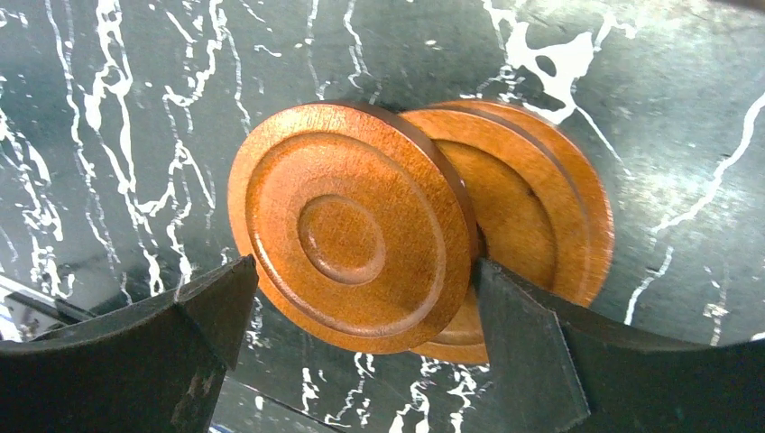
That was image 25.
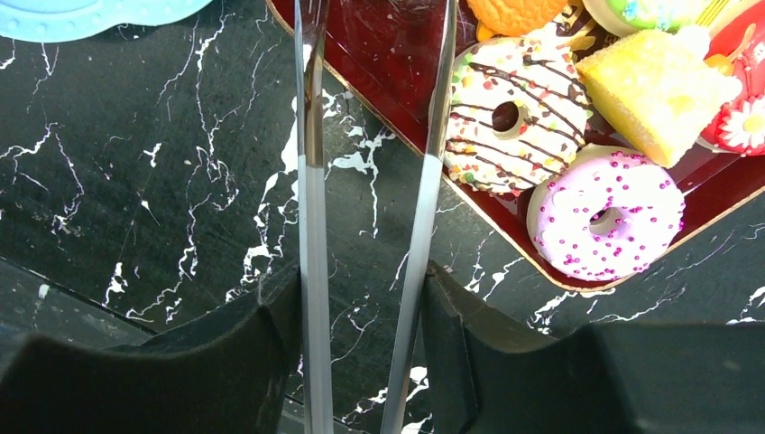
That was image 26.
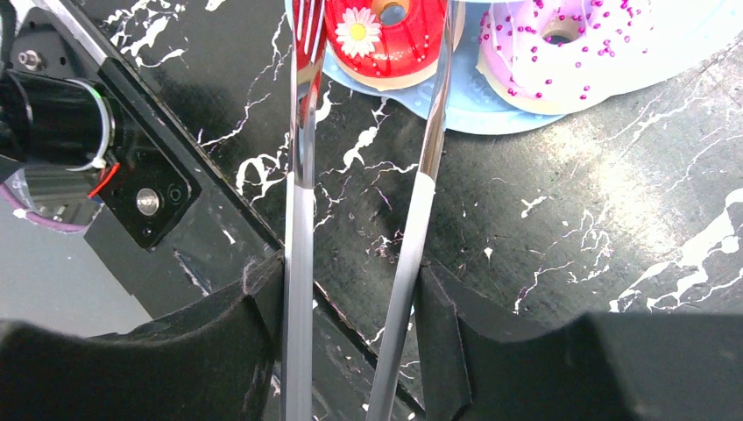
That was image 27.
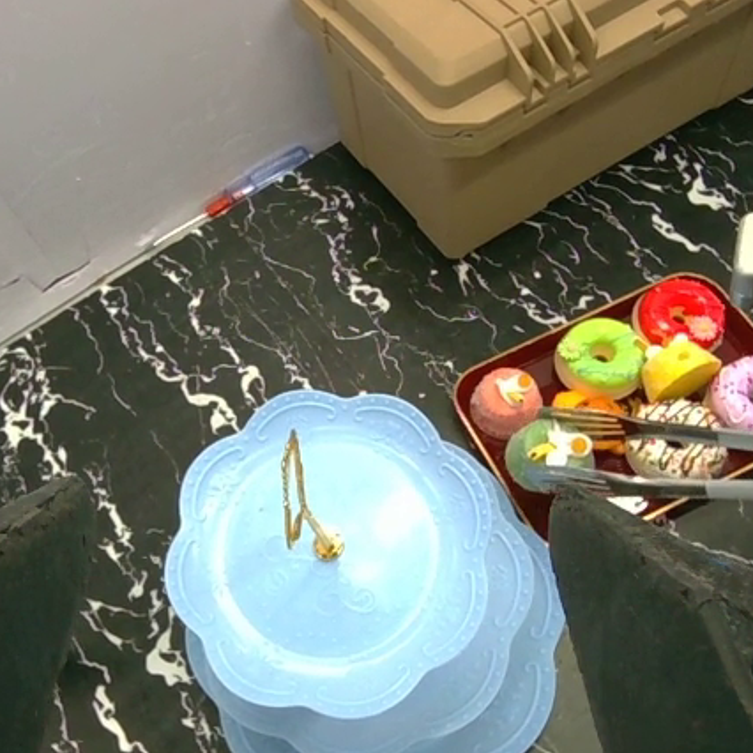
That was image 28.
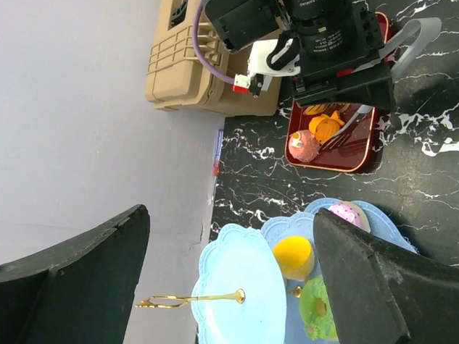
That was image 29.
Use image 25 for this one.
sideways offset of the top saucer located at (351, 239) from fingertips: Left 0.4 centimeters
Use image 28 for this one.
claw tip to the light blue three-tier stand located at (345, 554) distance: 22.6 centimeters
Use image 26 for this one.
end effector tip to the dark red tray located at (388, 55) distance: 10.5 centimeters
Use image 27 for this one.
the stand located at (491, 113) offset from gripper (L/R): Right 7.4 centimeters
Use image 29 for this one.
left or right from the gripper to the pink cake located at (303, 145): Right
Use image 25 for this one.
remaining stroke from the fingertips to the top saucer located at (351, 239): 1.2 centimeters
